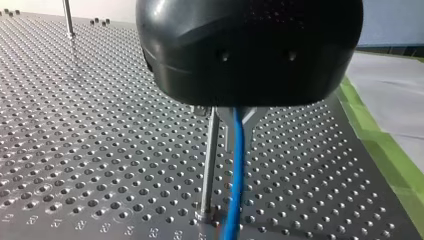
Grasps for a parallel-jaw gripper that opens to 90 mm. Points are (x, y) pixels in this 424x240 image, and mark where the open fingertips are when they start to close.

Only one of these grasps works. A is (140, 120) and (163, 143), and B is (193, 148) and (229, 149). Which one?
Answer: B

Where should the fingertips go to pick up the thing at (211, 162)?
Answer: [[206, 139], [219, 160]]

